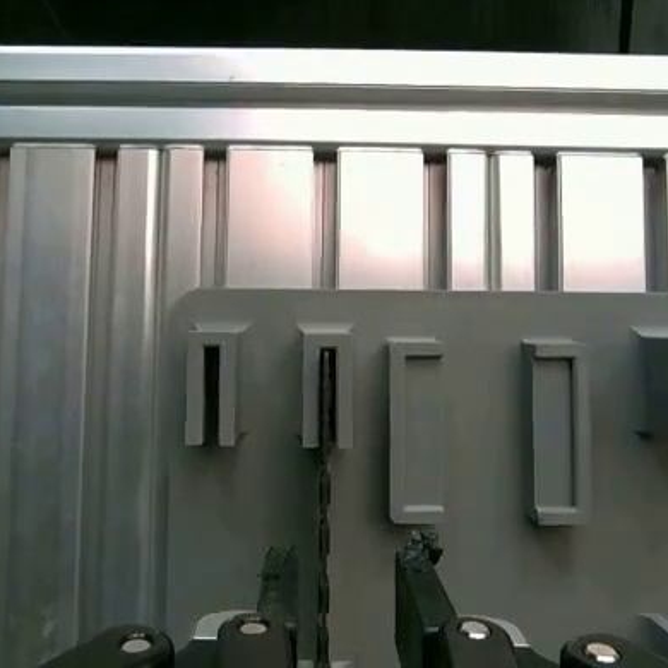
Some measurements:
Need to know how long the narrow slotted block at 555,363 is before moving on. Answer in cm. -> That's around 6.0 centimetres.
